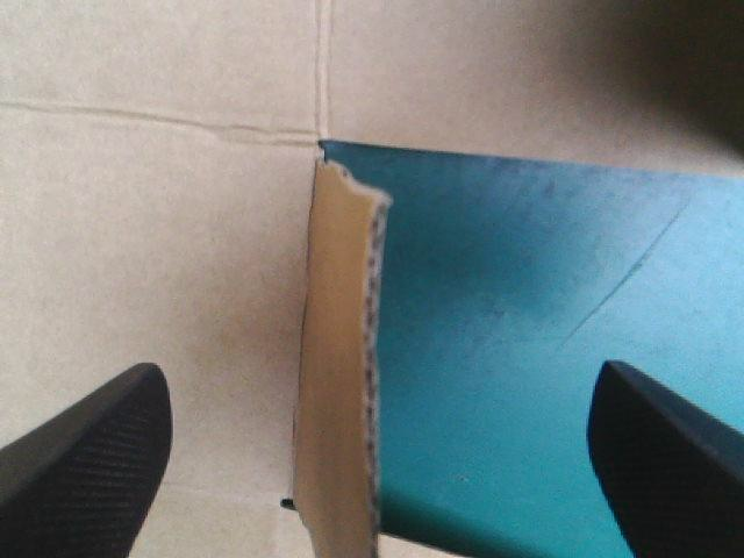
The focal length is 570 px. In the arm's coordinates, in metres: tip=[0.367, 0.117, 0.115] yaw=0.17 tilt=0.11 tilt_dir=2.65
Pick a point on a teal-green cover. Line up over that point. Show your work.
Teal-green cover: pixel (530, 272)
Where the gripper would land: (387, 330)
Offset right in the picture ~ 0.037 m
Offset up in the picture ~ 0.019 m
Picture right, in the arm's axes = (cos(yaw), sin(yaw)) = (cos(0.17), sin(0.17)) = (0.986, 0.169)
Picture up, in the arm's axes = (-sin(yaw), cos(yaw)) = (-0.169, 0.986)
Move = offset right * picture right + offset up * picture up = 0.037 * (0.986, 0.169) + 0.019 * (-0.169, 0.986) = (0.033, 0.025) m
Target = tip + move = (0.367, 0.117) + (0.033, 0.025) = (0.400, 0.142) m
Length of the move = sqrt(0.033**2 + 0.025**2) = 0.041 m
Lined up before moving (within 0.02 m)? 0.041 >= 0.02, so no
